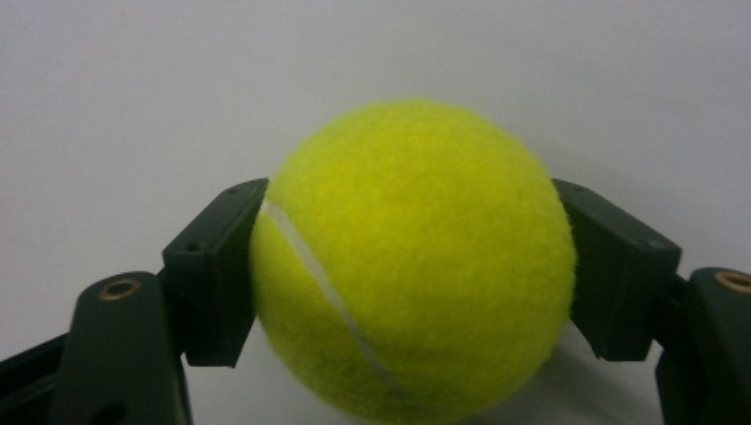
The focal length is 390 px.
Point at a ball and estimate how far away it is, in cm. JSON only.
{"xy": [413, 255], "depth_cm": 6.4}
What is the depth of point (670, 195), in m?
0.11
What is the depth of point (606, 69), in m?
0.13
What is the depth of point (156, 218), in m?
0.14
